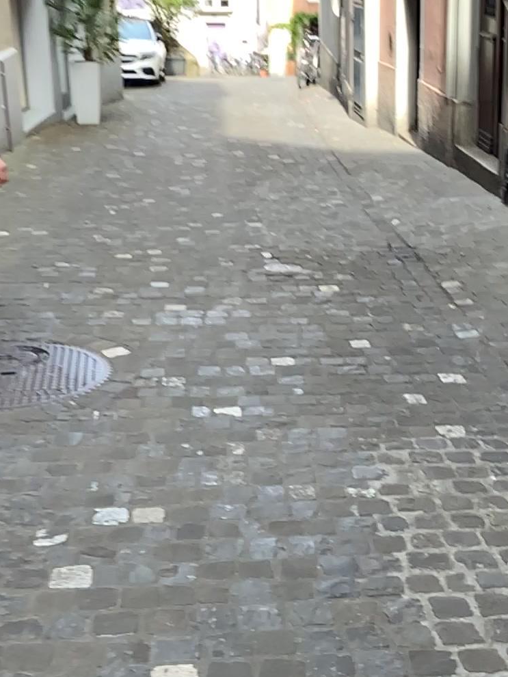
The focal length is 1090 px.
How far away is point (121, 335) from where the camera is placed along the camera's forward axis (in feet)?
14.2

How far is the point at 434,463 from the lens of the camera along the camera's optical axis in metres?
3.26

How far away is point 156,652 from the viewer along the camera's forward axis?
2.39 metres

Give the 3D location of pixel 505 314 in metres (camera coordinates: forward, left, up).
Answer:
(4.48, -1.04, 0.10)

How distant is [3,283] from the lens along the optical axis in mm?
5031

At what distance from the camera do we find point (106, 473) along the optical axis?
3.19m

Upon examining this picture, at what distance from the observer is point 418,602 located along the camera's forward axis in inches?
101

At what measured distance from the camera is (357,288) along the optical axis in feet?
16.0

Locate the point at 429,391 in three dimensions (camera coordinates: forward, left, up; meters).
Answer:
(3.78, -0.61, -0.18)

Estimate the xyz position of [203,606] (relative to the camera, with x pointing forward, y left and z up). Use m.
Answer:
(2.55, 0.11, -0.60)

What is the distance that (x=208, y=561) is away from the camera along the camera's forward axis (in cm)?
274

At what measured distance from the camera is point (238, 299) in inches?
188
